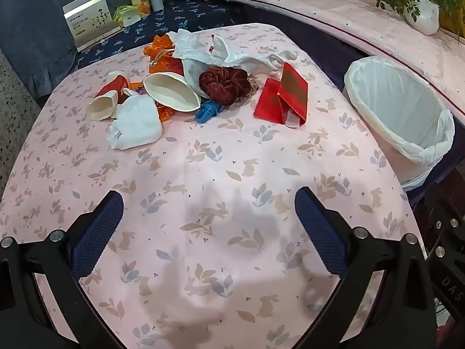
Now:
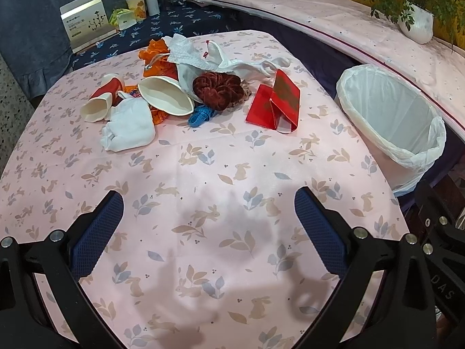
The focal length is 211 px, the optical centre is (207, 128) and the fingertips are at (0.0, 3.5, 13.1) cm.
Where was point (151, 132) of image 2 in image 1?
[157, 129]
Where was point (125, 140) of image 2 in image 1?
[131, 138]
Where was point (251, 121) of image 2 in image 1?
[259, 116]
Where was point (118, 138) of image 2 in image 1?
[124, 136]
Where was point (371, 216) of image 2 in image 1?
[380, 212]
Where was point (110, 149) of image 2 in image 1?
[117, 148]
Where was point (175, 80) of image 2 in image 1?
[181, 76]
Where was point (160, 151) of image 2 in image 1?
[167, 148]
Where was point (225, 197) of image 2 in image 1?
[232, 194]
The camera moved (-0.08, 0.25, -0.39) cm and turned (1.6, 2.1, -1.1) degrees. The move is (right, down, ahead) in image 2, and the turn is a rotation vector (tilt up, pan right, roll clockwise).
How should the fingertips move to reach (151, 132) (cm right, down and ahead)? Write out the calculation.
Match in image 1: (157, 129)
Lens distortion: small
With the camera's turn undone = (157, 129) rotated by (-1.6, -2.1, 1.1) degrees = (149, 134)
Shift in x = 149 - 151 = -2 px, too small to triangulate
Estimated depth ≈ 28.5 cm
Right of the camera ≈ -7.8 cm
Down from the camera ≈ 0.6 cm
From the fingertips = (right, down, depth) - fingertips = (-7.8, 0.6, 28.5) - (0.0, 3.5, 13.1) = (-7.8, -2.9, 15.4) cm
Between the fingers? no
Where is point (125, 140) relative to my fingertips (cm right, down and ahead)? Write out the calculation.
Match in image 1: (131, 138)
Lens distortion: small
With the camera's turn undone = (131, 138) rotated by (-1.6, -2.1, 1.1) degrees = (122, 143)
Shift in x = 122 - 125 = -3 px, too small to triangulate
Estimated depth ≈ 28.1 cm
Right of the camera ≈ -11.6 cm
Down from the camera ≈ 1.8 cm
From the fingertips = (right, down, depth) - fingertips = (-11.6, 1.8, 28.1) - (0.0, 3.5, 13.1) = (-11.6, -1.7, 15.0) cm
Between the fingers? no
